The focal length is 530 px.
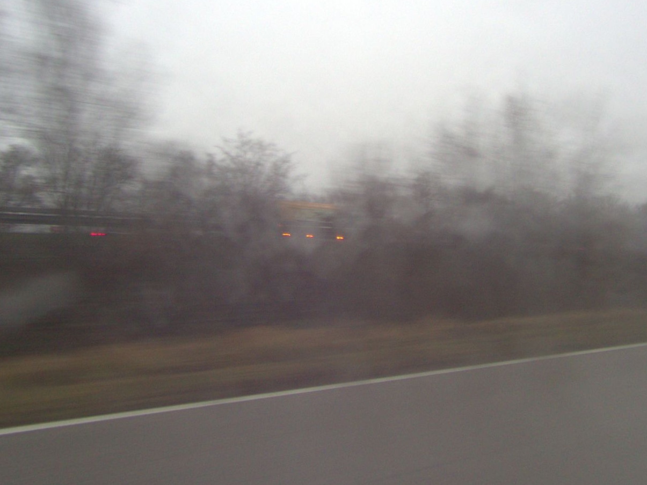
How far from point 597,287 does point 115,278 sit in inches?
575

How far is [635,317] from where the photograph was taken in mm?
11823

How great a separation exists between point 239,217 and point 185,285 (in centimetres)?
191

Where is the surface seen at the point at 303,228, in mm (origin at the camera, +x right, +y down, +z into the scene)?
(-501, -319, 13055)

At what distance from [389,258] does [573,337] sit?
5457 mm

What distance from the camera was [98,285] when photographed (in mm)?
10084

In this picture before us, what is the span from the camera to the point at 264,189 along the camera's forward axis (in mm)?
11740

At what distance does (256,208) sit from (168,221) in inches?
84.1

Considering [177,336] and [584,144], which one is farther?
[584,144]

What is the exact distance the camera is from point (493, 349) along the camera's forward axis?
7956 mm

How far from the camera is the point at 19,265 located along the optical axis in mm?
9605

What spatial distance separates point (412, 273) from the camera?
501 inches

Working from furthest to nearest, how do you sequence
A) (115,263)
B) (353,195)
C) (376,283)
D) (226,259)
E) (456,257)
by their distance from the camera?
(456,257) → (353,195) → (376,283) → (226,259) → (115,263)

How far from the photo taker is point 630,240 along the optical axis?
1939 cm

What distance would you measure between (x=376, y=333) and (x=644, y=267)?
14429mm

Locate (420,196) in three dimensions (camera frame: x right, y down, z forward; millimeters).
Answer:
(2665, -1210, 14657)

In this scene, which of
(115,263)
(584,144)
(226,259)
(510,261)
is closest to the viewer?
(115,263)

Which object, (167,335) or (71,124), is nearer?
(167,335)

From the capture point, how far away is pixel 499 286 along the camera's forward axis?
1538 centimetres

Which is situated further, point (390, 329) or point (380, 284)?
point (380, 284)

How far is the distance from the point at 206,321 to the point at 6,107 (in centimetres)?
592

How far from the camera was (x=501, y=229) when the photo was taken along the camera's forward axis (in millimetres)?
15595

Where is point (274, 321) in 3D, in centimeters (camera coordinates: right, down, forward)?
(-97, 150, 1035)
